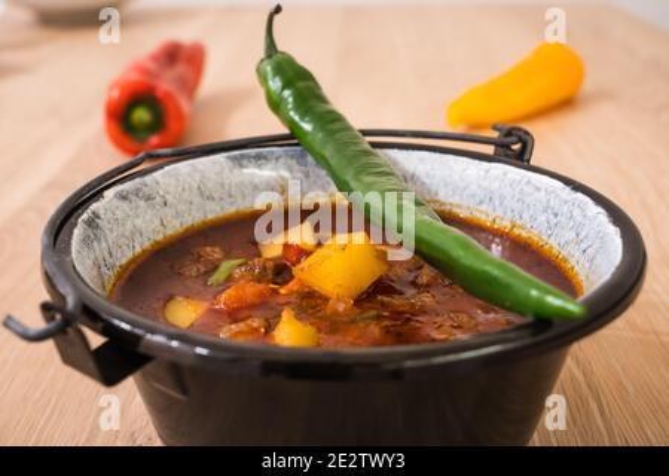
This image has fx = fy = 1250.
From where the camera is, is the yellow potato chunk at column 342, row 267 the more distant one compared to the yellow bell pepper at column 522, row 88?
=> nope
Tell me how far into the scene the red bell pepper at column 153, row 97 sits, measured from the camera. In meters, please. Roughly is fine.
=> I'd estimate 0.70 m.
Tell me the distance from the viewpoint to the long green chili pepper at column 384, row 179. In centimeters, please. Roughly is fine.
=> Maybe 42 cm.
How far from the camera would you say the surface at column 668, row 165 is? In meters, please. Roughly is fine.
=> The surface at column 668, row 165 sits about 0.64 m away.
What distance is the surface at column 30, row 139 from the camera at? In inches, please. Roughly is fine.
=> I'd estimate 28 in.
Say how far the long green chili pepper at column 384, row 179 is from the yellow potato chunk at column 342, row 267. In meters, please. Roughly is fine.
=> 0.04 m or so.
